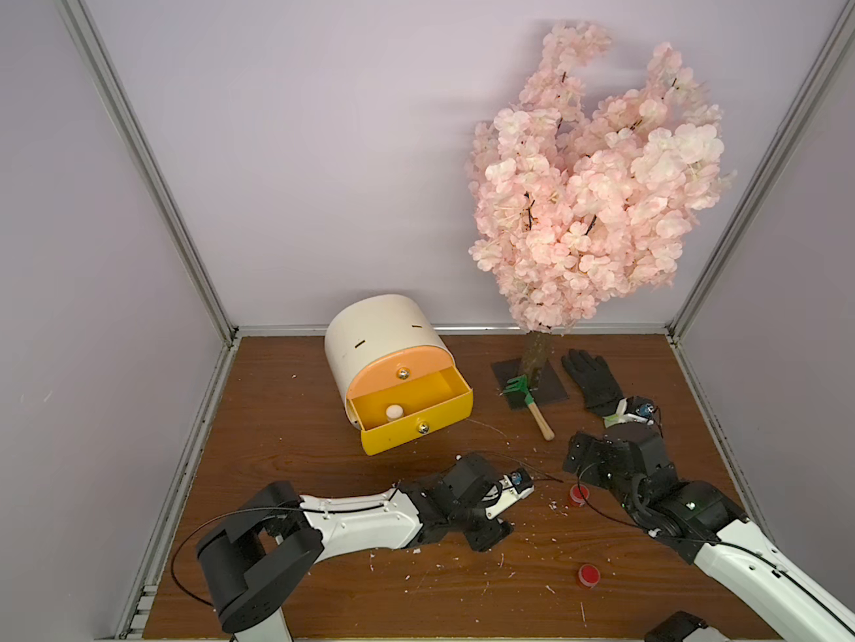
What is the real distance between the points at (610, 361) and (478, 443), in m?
0.41
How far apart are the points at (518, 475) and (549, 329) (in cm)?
30.2
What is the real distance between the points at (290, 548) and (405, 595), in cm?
44.1
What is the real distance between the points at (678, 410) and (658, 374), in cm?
10.2
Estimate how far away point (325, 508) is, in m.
0.52
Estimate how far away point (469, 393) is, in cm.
88.6
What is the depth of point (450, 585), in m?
0.84
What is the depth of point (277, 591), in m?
0.46
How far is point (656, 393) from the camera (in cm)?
108.9
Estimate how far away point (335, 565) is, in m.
0.86
